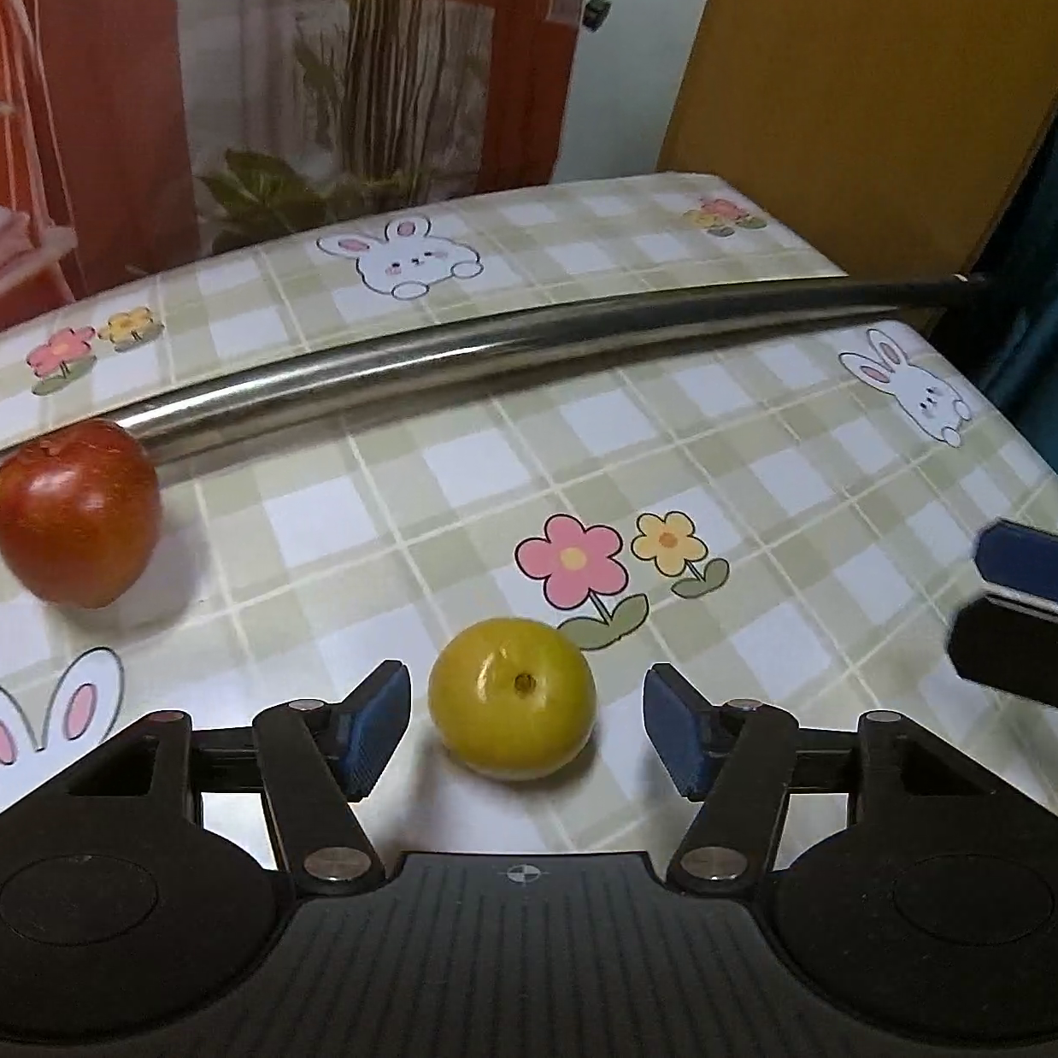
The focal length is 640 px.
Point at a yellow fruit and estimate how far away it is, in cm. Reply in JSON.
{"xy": [510, 689], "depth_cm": 16.4}
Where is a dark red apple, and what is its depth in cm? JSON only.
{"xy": [73, 508], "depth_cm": 15.6}
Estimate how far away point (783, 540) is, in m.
0.258
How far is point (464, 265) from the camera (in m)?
0.340
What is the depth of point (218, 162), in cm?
43.6
